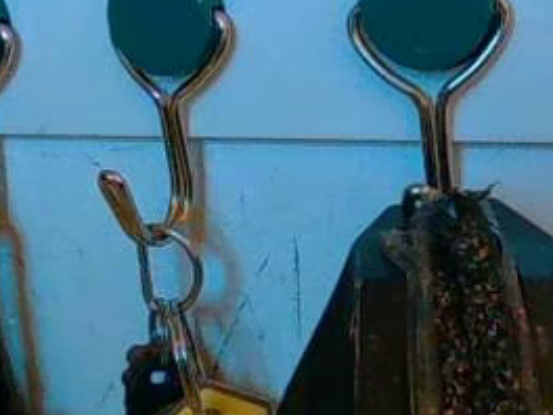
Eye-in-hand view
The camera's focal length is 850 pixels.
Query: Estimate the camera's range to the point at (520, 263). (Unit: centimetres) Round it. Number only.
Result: 9
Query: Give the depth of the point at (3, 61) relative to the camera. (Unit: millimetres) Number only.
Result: 148
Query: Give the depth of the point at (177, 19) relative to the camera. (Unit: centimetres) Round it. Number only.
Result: 13
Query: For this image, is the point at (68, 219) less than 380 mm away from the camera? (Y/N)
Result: Y
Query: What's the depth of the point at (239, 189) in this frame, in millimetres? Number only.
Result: 137
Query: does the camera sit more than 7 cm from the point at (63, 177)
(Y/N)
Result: Y
